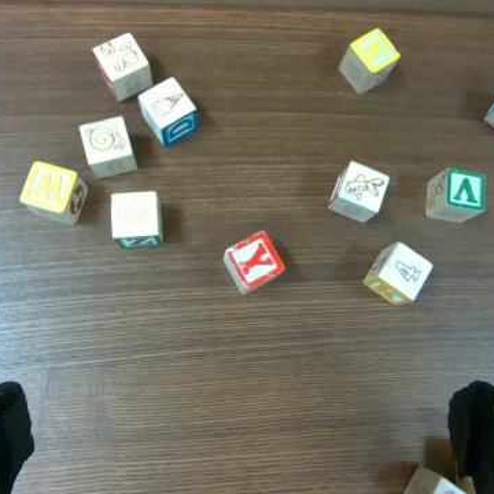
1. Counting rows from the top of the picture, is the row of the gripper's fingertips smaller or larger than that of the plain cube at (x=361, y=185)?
larger
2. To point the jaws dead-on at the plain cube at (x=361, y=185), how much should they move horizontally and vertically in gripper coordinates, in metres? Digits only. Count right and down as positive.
[0.079, 0.025]
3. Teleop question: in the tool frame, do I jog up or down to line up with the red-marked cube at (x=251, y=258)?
down
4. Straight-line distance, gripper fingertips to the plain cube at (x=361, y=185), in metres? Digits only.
0.242
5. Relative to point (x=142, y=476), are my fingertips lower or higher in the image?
higher
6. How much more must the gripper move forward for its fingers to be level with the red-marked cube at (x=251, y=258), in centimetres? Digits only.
18.8
